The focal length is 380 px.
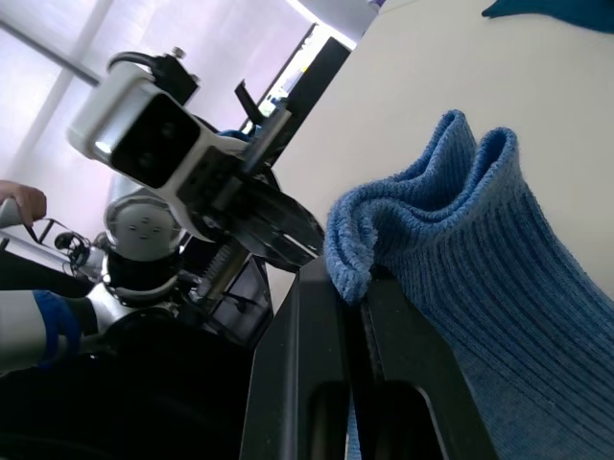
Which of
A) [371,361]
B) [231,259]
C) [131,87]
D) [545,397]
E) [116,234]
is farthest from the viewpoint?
[116,234]

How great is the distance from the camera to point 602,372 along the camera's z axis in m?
0.108

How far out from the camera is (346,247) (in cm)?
7.5

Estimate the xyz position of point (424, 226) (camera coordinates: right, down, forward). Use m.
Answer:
(0.027, -0.001, 0.086)

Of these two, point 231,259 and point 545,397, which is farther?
point 231,259

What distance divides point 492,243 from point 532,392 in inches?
1.99

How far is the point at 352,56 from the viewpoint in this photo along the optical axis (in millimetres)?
588

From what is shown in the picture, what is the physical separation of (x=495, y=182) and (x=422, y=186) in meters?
0.017

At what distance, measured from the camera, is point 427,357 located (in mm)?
61

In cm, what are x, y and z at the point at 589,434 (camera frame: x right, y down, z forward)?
(8.5, 6.2, 11.0)

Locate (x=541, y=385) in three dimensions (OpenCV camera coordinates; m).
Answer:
(0.070, 0.046, 0.109)

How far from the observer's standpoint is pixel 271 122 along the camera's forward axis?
191 millimetres

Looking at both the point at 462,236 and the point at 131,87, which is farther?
the point at 131,87

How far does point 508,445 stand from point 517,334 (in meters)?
0.035

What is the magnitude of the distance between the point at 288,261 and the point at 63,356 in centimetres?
27.9

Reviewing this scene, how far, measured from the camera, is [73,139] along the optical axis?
0.523 ft

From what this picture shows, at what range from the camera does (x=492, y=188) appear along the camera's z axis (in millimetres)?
88

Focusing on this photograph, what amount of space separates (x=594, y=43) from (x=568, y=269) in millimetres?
181

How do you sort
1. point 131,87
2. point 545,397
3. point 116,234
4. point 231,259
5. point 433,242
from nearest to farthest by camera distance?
point 433,242 < point 545,397 < point 131,87 < point 231,259 < point 116,234

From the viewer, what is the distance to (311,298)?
7.0 cm

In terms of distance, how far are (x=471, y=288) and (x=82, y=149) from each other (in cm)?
16.3

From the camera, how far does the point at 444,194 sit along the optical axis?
95 millimetres

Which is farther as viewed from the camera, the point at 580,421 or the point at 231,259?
the point at 231,259
